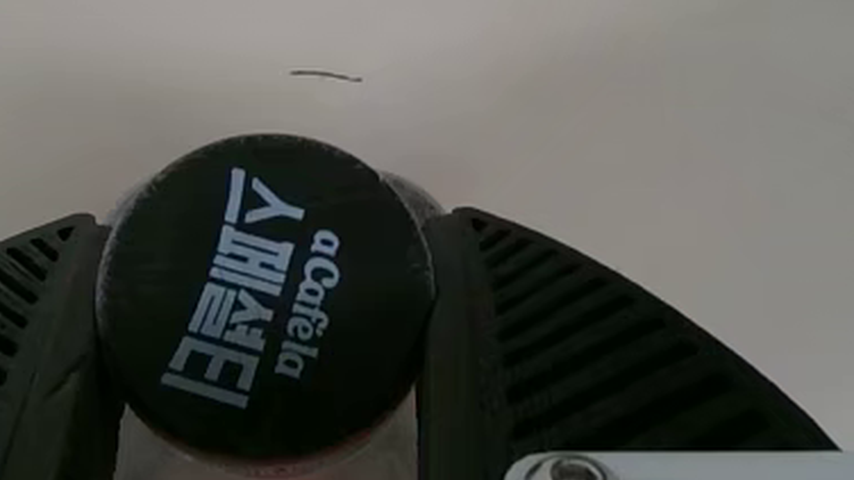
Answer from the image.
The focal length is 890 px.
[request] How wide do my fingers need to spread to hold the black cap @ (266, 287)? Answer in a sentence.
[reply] A grasp on the black cap @ (266, 287) requires a jaw opening of about 4 centimetres.
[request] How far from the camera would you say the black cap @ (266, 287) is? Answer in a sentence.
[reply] The black cap @ (266, 287) is at a depth of 11 centimetres.
